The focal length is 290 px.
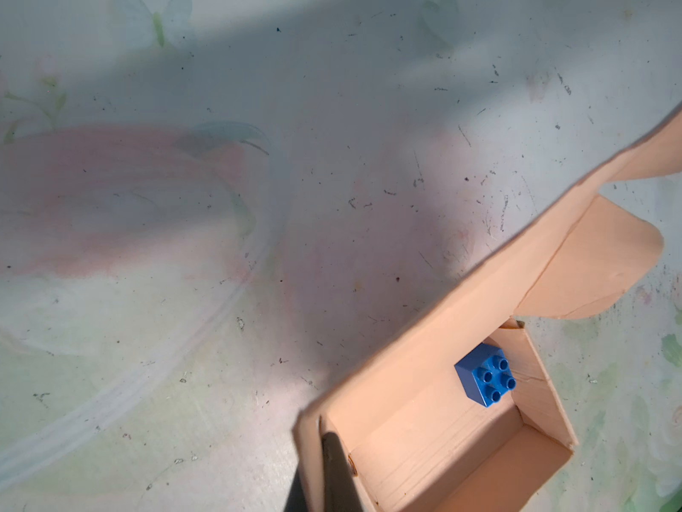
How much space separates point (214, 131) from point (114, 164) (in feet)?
0.192

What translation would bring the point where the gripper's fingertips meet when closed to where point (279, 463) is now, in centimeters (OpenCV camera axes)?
(-3.5, 7.8, 10.0)

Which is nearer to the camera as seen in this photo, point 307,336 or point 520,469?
point 307,336

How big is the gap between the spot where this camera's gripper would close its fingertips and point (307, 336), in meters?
0.109

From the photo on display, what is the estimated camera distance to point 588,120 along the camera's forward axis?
294 millimetres

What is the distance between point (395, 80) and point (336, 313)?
16.5 cm

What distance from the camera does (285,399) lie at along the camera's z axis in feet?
0.627

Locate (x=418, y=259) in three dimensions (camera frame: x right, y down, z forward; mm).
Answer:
(59, 4, 229)

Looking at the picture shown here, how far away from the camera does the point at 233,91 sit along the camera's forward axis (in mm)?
183

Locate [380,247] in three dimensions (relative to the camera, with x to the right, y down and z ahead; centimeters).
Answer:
(2.8, -0.4, 21.8)

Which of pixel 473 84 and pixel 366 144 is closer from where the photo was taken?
pixel 366 144

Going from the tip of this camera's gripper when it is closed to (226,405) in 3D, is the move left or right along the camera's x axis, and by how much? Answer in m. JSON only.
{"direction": "left", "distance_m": 0.068}

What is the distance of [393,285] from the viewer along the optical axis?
221 mm

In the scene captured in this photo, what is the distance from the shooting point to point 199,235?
174mm

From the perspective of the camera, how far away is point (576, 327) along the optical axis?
291mm

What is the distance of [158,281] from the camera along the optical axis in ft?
0.542

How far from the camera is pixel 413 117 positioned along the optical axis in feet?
0.749

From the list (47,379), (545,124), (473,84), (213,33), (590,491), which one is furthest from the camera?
(590,491)

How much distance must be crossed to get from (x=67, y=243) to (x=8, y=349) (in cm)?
6.1

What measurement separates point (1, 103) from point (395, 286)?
25.0 cm

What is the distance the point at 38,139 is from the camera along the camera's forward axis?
14.7 centimetres

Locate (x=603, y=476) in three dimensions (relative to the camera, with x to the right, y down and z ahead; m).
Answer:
(0.278, 0.218, 0.310)

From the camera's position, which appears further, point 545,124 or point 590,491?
point 590,491

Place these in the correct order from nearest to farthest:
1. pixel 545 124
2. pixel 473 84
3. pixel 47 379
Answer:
pixel 47 379 → pixel 473 84 → pixel 545 124

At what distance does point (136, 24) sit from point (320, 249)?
0.525 ft

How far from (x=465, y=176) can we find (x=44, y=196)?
0.279 metres

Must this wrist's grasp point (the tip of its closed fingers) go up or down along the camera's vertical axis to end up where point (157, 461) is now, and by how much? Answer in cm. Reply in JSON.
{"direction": "down", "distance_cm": 6.2}
